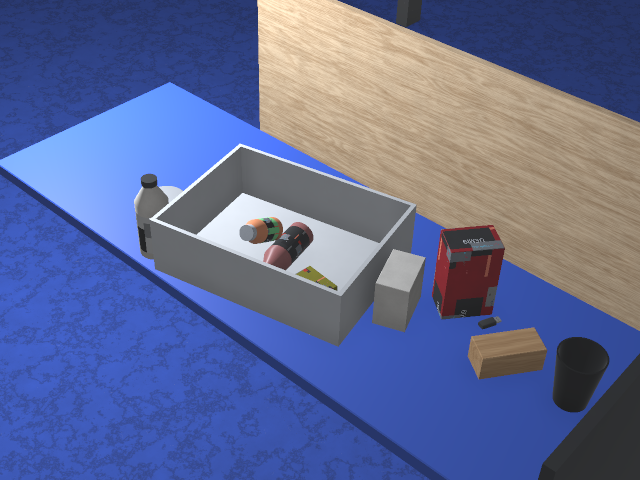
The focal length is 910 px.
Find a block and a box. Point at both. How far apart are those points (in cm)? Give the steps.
Block: at (507, 353), depth ≈ 152.8 cm
Box: at (398, 290), depth ≈ 157.8 cm
Difference in the image plane ≈ 20.6 cm
Depth difference = 157.8 − 152.8 = 5.0 cm
Total distance = √(difference in the image plane² + depth difference²) = √(20.6² + 5.0²) = 21.2 cm
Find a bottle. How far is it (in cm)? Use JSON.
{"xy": [261, 230], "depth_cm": 167.7}
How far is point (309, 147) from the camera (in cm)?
257.1
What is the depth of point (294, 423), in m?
2.293
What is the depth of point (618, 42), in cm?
398.5
